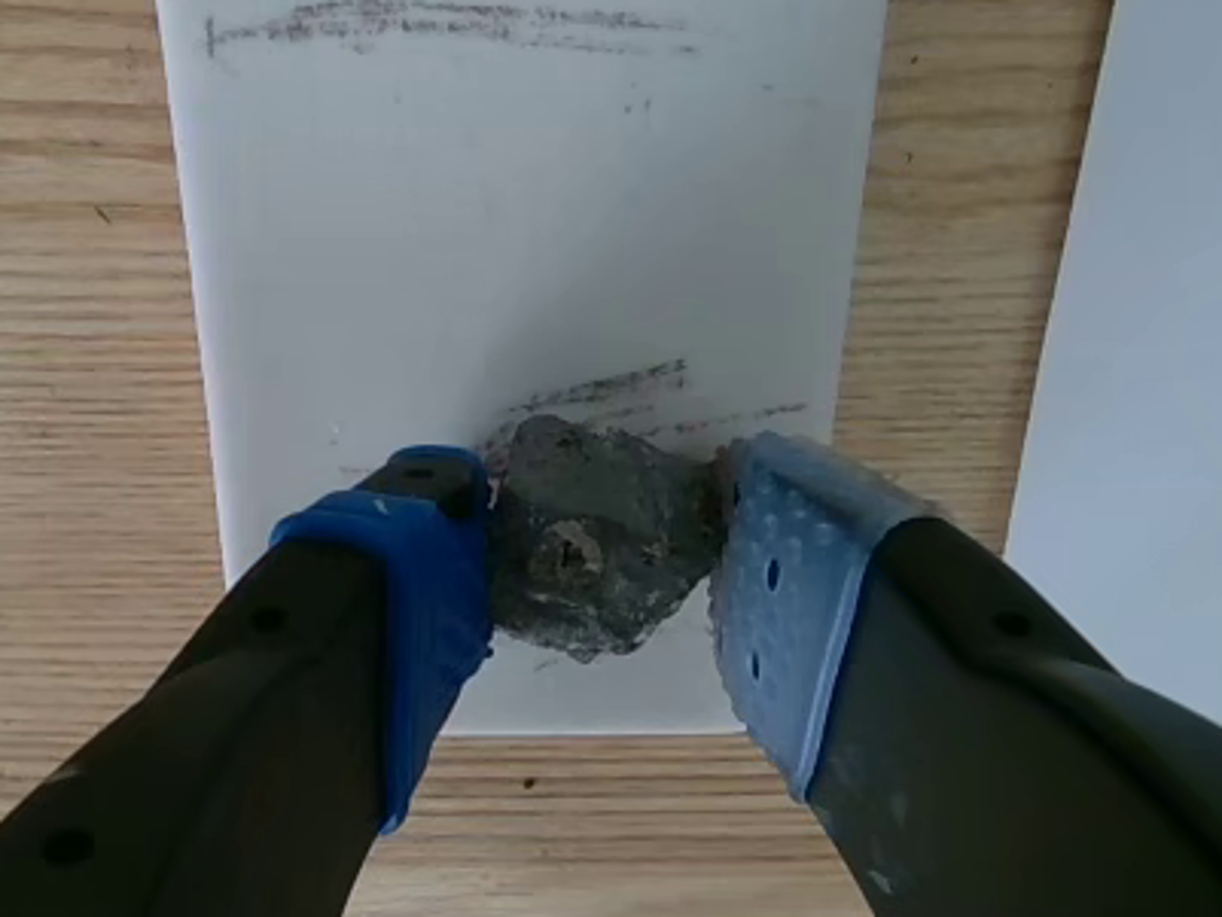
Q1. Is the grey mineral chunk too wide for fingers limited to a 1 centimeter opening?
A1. Yep.

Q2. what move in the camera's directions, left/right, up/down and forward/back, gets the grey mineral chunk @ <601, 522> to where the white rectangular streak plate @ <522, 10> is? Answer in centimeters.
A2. Left 0.9 centimeters, up 4.3 centimeters and back 2.8 centimeters.

